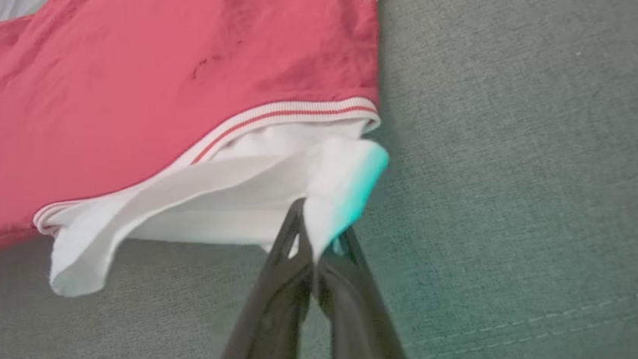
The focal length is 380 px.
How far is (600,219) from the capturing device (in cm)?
14.1

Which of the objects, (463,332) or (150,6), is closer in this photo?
(463,332)

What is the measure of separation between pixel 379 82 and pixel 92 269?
0.15m

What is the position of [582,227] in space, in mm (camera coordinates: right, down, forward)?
(99, 18, 142)

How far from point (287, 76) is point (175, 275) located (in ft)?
0.40

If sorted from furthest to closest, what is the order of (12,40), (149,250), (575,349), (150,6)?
(12,40) > (150,6) > (149,250) > (575,349)

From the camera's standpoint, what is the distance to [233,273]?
0.620ft

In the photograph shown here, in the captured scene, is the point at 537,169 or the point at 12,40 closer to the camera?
the point at 537,169

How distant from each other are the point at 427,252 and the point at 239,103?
10.9 cm

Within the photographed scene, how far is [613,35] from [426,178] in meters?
0.10

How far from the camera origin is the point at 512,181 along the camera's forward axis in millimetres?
153

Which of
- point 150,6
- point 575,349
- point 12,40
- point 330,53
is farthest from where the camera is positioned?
point 12,40

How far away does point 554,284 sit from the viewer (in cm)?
14.2

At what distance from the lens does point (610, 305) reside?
0.442 feet

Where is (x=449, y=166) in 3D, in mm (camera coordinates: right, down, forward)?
(56, -6, 163)

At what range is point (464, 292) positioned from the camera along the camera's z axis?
0.15 m

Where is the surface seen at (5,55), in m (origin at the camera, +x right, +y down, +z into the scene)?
(-0.328, -0.130, 0.377)

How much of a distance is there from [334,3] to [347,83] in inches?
2.12

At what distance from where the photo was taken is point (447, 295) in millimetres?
154

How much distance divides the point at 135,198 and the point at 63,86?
23.1cm

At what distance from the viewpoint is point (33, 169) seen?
255 mm

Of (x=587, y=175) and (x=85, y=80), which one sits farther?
(x=85, y=80)

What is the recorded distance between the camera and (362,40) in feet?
0.60
